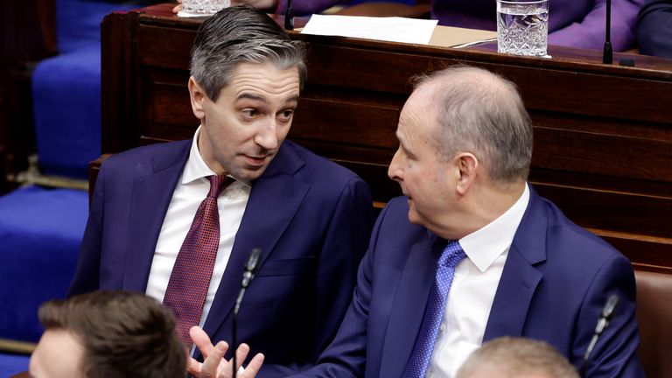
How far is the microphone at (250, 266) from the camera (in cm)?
706.2
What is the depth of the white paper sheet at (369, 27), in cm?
765.9
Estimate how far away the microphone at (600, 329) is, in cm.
700.5
